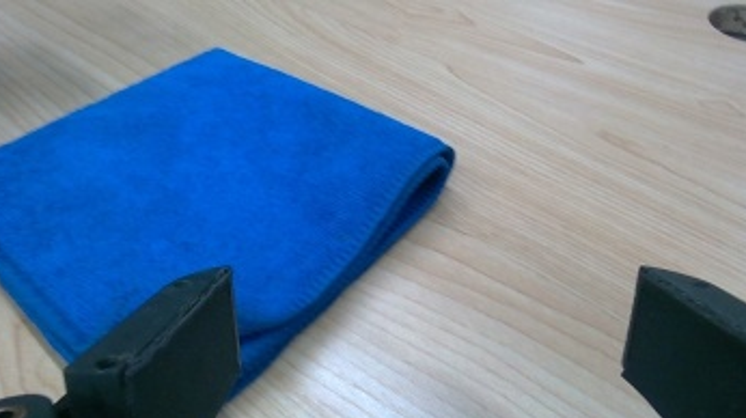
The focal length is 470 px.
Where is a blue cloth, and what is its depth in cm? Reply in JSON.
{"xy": [223, 166], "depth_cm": 18.7}
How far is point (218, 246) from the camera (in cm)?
16.1
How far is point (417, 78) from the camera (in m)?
0.255
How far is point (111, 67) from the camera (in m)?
0.270
